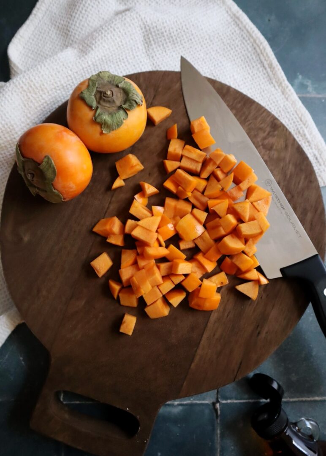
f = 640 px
(1) Tell me the width of the pile of diced fruit at 193,227 in the real world. No need to be exact.
Solution: roughly 15 cm
(2) The persimmon calyx at 110,99: how wide? No need to be exact.
Solution: roughly 4 cm
(3) How long do you think the handle cutout hole at 101,412 is? No need to be exact.
Solution: roughly 8 cm
